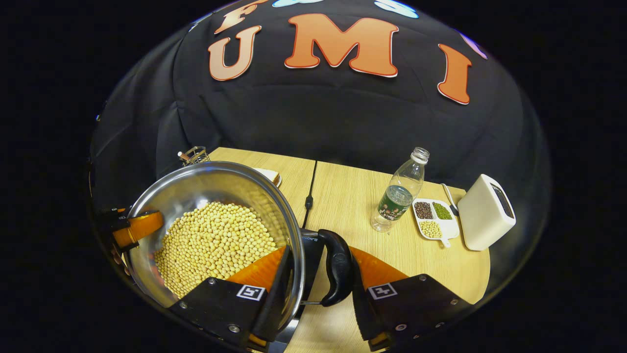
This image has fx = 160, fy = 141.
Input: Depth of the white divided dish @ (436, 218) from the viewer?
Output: Roughly 27.2 centimeters from the viewpoint.
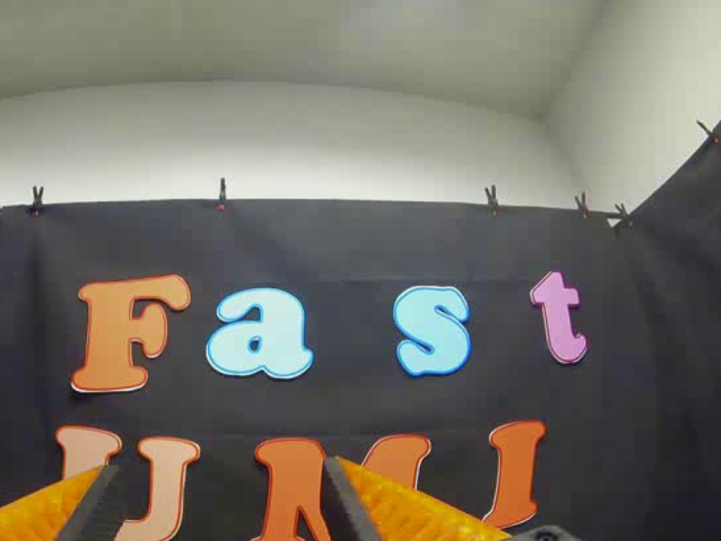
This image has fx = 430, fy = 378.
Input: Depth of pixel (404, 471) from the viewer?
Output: Roughly 73.8 centimeters from the viewpoint.
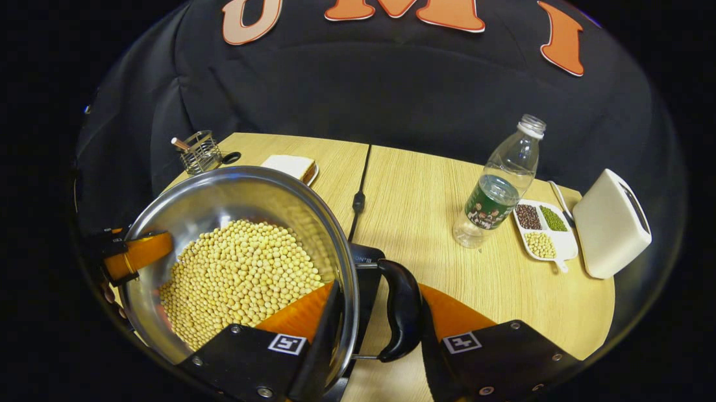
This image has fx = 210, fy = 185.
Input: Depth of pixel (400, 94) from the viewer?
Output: Roughly 35.3 centimeters from the viewpoint.
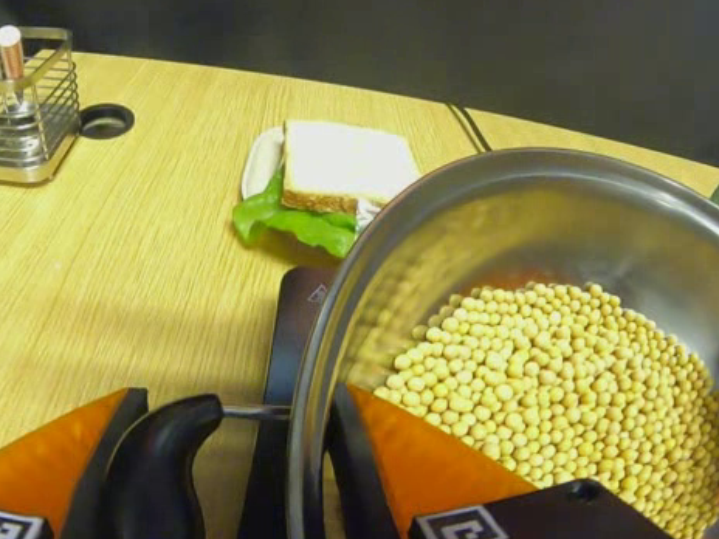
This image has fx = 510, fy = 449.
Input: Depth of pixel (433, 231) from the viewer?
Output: Roughly 18.4 centimeters from the viewpoint.
